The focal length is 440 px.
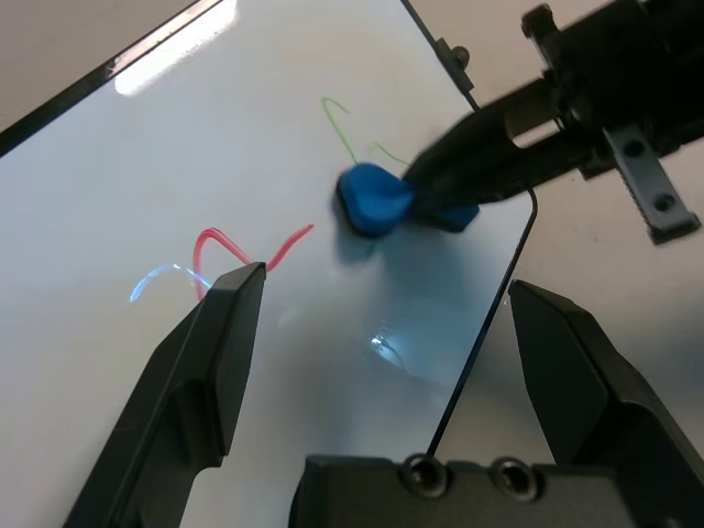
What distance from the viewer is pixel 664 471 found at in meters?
0.071

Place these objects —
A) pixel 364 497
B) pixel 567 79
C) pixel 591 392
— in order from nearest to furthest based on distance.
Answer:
pixel 364 497
pixel 591 392
pixel 567 79

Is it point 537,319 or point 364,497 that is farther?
point 537,319

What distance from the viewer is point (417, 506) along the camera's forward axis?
0.182 ft

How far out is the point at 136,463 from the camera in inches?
2.45

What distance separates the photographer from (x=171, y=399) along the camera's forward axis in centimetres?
7.3

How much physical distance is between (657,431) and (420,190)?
150mm

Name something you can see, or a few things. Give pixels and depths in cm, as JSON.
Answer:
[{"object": "small blue eraser", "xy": [380, 199], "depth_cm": 21.0}]

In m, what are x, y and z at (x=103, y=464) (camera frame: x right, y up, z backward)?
(-0.035, -0.028, -0.062)

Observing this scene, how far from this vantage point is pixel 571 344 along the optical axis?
3.61 inches

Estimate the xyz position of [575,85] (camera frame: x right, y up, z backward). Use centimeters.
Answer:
(8.0, 6.5, -15.5)

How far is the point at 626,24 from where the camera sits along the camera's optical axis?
0.149m

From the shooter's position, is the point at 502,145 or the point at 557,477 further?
the point at 502,145

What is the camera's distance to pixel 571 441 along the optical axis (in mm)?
88

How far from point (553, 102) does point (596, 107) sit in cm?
1.6

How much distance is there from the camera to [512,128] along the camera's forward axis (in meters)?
0.175

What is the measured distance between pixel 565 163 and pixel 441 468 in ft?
0.487
